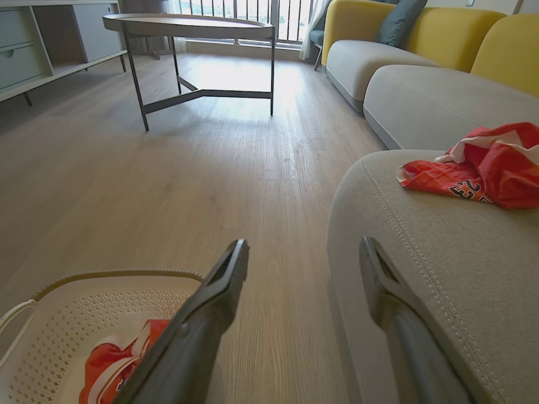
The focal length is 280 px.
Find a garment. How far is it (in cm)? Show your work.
Pixel: (507, 167)
Edge pixels: (501, 126), (505, 208)
Apparent span = sqrt((505 - 501)^2 + (208 - 126)^2) = 82 px
Actual span: about 10.9 cm
Depth = focal length * actual span / apparent span = 280 * 10.9 / 82 = 37.2 cm
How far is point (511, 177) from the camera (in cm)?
33.2
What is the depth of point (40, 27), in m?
1.603
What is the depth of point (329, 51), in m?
2.732
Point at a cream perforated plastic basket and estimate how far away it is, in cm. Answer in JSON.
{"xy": [85, 306], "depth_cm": 46.7}
